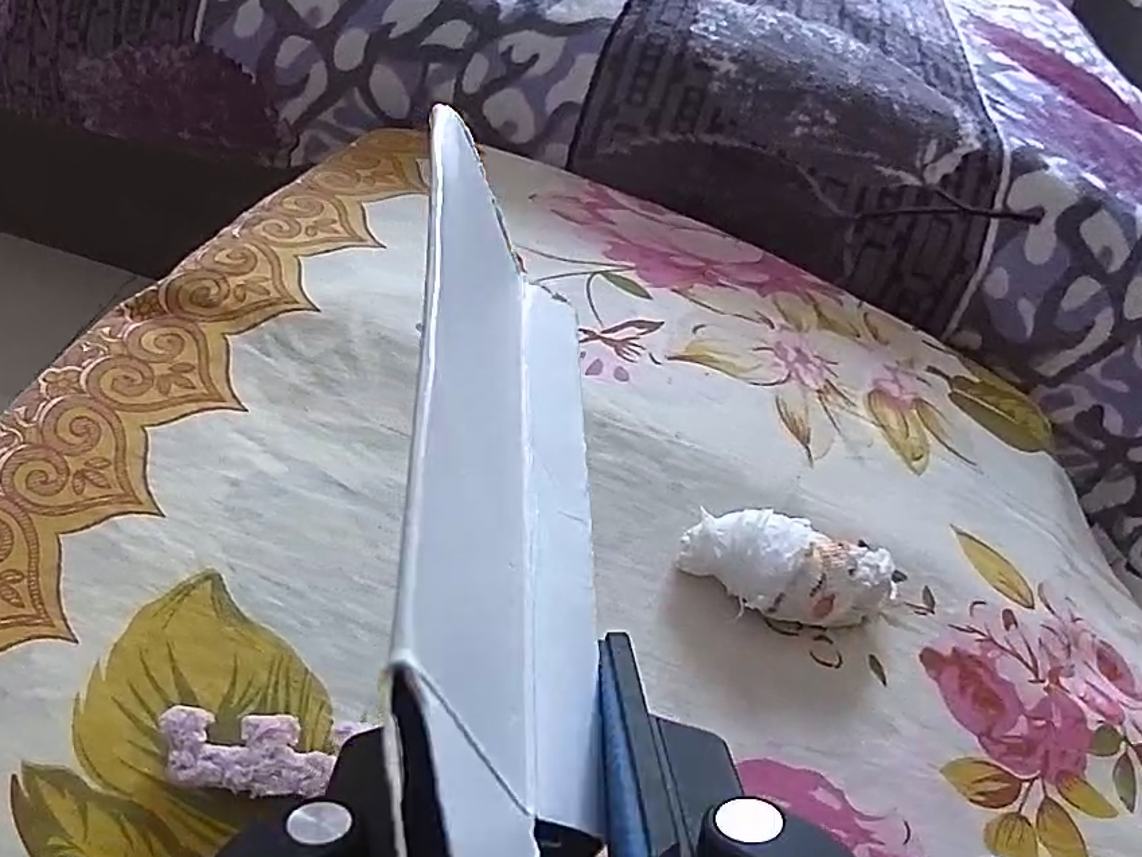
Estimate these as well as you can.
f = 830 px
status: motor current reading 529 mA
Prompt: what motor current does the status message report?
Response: 529 mA

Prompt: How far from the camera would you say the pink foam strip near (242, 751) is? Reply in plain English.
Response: From the lens, the pink foam strip near (242, 751) is about 23.7 centimetres away.

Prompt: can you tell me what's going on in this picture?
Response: a gripper is holding a folded piece of white card over a flower-print cloth, with a crumpled white bundle and a fuzzy light purple piece lying on it and a purple patterned fabric behind.

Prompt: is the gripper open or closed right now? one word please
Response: closed

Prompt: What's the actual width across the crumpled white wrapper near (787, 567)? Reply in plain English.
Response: The crumpled white wrapper near (787, 567) is roughly 3.9 centimetres across.

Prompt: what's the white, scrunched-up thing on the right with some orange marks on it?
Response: a crumpled wrapper or tissue

